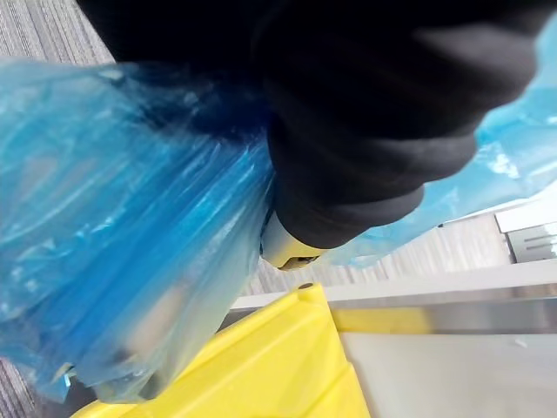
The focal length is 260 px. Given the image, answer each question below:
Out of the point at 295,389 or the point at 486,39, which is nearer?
the point at 486,39

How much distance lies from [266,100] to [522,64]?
2.13 inches

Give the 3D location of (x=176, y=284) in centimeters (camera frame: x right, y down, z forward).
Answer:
(-3.7, 2.3, 8.8)

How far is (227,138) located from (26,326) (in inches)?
3.21

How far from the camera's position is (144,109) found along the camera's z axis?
7.8 cm

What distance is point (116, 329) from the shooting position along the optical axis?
0.083 m

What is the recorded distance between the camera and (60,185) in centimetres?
7.7

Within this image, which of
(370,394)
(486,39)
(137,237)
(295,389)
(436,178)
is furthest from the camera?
(370,394)

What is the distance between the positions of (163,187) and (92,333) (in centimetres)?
4.9

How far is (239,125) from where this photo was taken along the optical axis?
82mm

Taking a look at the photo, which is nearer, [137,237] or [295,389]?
[137,237]

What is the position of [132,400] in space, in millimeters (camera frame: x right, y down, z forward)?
(-57, 69, 99)

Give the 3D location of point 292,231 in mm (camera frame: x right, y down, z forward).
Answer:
(2, 5, 89)

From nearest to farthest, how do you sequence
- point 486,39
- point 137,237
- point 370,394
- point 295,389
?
1. point 486,39
2. point 137,237
3. point 295,389
4. point 370,394

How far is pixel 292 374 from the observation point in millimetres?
253

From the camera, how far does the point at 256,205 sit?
0.308ft

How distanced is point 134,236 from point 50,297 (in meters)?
0.028

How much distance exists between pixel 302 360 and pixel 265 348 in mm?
46

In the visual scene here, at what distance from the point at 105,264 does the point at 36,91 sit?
52 millimetres

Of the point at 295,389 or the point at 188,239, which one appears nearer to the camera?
the point at 188,239

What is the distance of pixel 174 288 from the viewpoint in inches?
3.48

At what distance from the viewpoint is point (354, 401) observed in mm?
290

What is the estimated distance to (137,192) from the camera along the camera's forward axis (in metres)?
0.082
